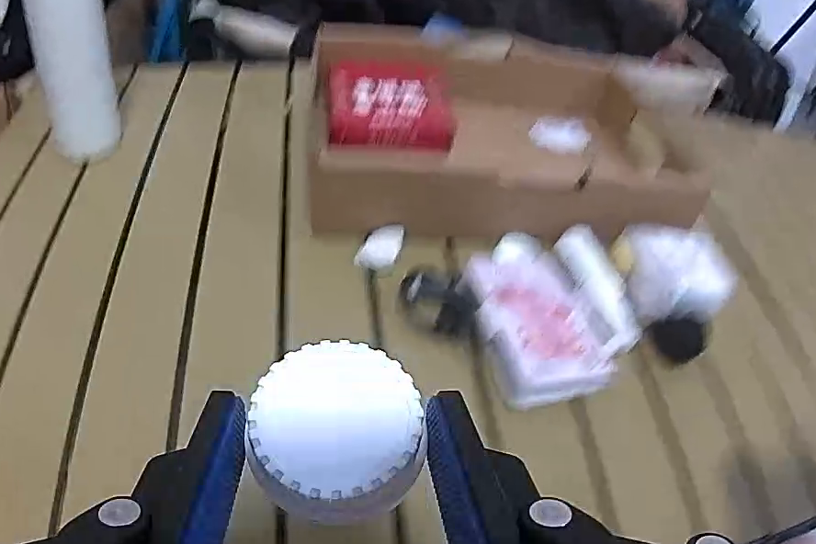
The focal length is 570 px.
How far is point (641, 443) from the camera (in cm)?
29.2
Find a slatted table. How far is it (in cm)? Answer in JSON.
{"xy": [118, 321], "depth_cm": 33.8}
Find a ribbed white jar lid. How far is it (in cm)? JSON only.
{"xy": [335, 445], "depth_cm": 10.9}
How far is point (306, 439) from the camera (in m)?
0.110
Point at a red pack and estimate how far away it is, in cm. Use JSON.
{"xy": [391, 107], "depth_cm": 46.4}
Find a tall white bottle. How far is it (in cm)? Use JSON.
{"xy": [67, 45], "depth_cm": 38.2}
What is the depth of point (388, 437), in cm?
10.9
